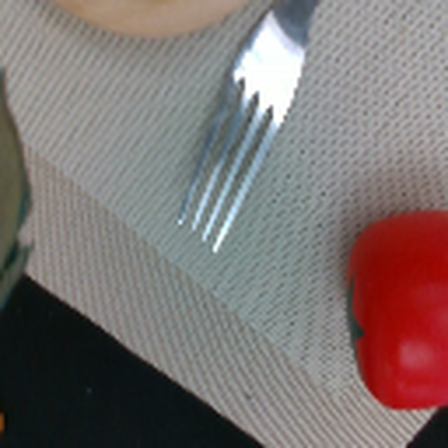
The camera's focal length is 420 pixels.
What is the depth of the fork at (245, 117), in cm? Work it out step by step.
Actual span ≈ 2.1 cm
Edges: (220, 107), (275, 129)
Span in pixels = √((275 - 220)² + (129 - 107)²) = 59 px
Depth = focal length × actual span / span in pixels = 420 × 2.1 / 59 = 14.9 cm
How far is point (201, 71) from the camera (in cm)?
14.7
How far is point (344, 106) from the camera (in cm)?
15.3
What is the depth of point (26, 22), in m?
0.139
